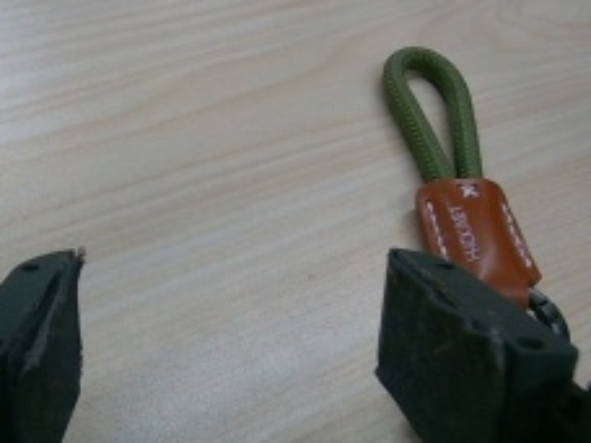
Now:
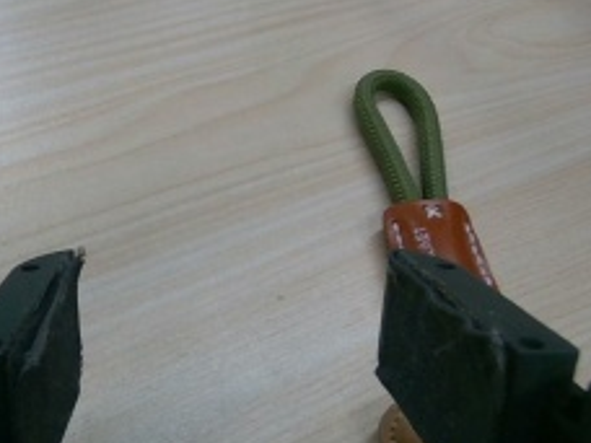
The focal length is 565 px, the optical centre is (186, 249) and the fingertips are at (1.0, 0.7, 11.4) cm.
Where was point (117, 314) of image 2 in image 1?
[143, 291]
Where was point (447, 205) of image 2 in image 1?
[483, 185]
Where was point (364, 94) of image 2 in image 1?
[394, 71]
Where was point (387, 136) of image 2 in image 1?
[419, 113]
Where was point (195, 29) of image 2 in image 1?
[217, 5]
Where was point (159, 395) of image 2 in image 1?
[188, 374]
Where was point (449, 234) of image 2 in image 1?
[486, 213]
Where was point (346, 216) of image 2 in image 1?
[378, 194]
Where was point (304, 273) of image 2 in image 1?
[336, 252]
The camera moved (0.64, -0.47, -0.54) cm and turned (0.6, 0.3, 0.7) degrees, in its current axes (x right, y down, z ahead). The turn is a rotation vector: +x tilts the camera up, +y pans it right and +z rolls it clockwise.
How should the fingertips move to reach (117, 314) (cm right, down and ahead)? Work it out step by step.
Same point in image 1: (143, 291)
Lens distortion: small
With the camera's turn undone = (143, 291) rotated by (-0.6, -0.3, -0.7) degrees = (141, 298)
Parallax in x = 141 - 117 = 24 px
Pixels from centre = 141 - 186 = -45 px
Depth = (focal length * move right - pixels from centre * move ahead) / parallax = (565 * 0.64 - (-45) * (-0.54)) / 24 = (361.6 - 24.3) / 24 = 337.3 / 24 = 14.1 cm
Right of the camera = (x - centre x) * depth / focal length = (117 - 186) * 14.1 / 565 = -1.7 cm
Down from the camera = (y - centre y) * depth / focal length = (314 - 249) * 14.1 / 565 = 1.6 cm
Offset = (right, down, depth) - fingertips = (-1.7, 1.6, 14.1) - (1.0, 0.7, 11.4) = (-2.7, 0.9, 2.7) cm
Between the fingers? no
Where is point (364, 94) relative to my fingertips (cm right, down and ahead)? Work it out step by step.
Same point in image 1: (394, 71)
Lens distortion: small
With the camera's turn undone = (394, 71) rotated by (-0.6, -0.3, -0.7) degrees = (388, 75)
Parallax in x = 388 - 364 = 24 px
Pixels from centre = 388 - 186 = 202 px
Depth = (focal length * move right - pixels from centre * move ahead) / parallax = (565 * 0.64 - 202 * (-0.54)) / 24 = (361.6 - (-109.08)) / 24 = 470.68 / 24 = 19.6 cm
Right of the camera = (x - centre x) * depth / focal length = (364 - 186) * 19.6 / 565 = 6.2 cm
Down from the camera = (y - centre y) * depth / focal length = (94 - 249) * 19.6 / 565 = -5.4 cm
Offset = (right, down, depth) - fingertips = (6.2, -5.4, 19.6) - (1.0, 0.7, 11.4) = (5.2, -6.1, 8.2) cm
Between the fingers? no
